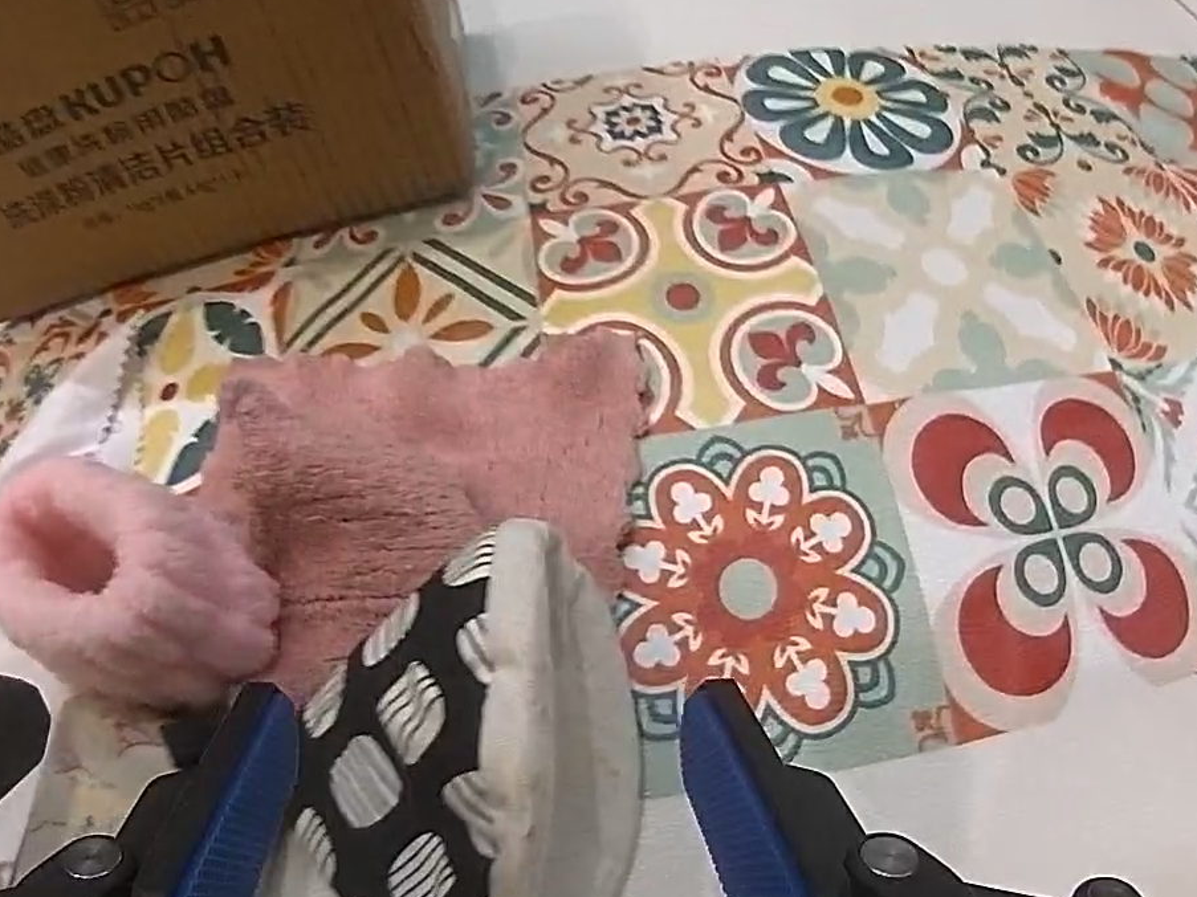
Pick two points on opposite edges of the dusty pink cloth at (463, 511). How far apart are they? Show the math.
Actual size ≈ 10.0 cm
Endpoints: (243, 530), (626, 498)
Apparent size = √((626 - 243)² + (530 - 498)²) = 384 px
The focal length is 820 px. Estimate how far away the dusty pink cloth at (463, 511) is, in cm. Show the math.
Distance = focal length · actual size / apparent size = 820 · 10.0 / 384 = 21.4 cm
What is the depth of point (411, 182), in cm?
28.4
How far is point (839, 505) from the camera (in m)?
0.20
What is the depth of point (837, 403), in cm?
21.9
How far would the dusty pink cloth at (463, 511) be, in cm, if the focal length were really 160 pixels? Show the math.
Distance = focal length · actual size / apparent size = 160 · 10.0 / 384 = 4.2 cm
